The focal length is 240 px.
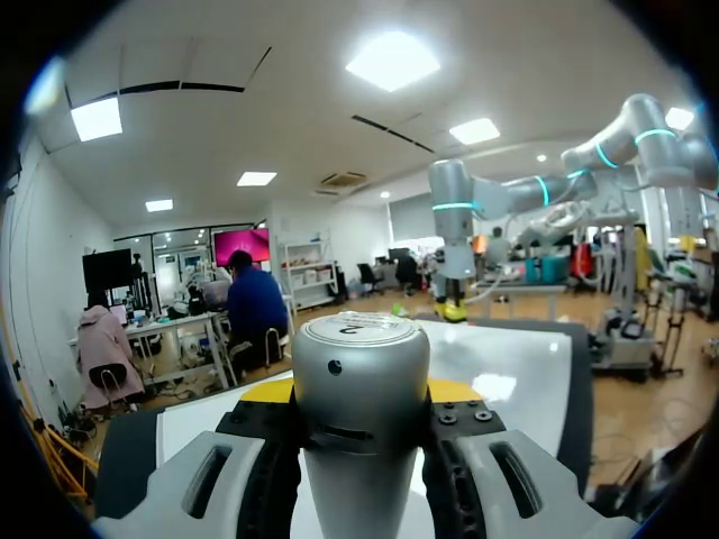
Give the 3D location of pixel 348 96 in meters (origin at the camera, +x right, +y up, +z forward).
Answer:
(-0.163, 1.791, 1.833)

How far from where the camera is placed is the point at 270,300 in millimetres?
1678

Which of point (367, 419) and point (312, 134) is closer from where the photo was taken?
point (367, 419)

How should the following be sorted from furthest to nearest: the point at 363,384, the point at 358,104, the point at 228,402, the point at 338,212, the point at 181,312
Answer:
the point at 338,212 > the point at 358,104 > the point at 181,312 > the point at 228,402 > the point at 363,384

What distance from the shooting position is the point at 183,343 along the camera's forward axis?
8.357ft

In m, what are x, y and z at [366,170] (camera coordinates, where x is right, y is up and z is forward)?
(0.025, 2.008, 4.105)

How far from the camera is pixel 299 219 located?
520.8 centimetres

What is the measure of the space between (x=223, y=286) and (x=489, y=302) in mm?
2307

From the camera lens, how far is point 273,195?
15.436 feet

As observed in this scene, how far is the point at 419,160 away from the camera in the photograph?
376.6 cm

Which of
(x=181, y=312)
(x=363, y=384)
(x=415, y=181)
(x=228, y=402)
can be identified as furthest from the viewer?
(x=415, y=181)

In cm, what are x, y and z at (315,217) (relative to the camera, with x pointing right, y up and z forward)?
(-118.6, 143.8, 541.0)

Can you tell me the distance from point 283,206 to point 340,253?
1.80 m

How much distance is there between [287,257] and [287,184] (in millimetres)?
1504

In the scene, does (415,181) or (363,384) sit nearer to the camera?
(363,384)

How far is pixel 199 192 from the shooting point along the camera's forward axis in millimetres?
3390

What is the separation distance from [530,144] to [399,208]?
12.415 feet

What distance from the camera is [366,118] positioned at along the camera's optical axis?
7.554 feet

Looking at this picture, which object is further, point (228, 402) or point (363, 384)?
point (228, 402)

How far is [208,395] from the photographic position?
0.42m

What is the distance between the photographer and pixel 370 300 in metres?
5.46

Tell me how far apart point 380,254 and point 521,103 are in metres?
5.04

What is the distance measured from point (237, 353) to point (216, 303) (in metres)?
0.57
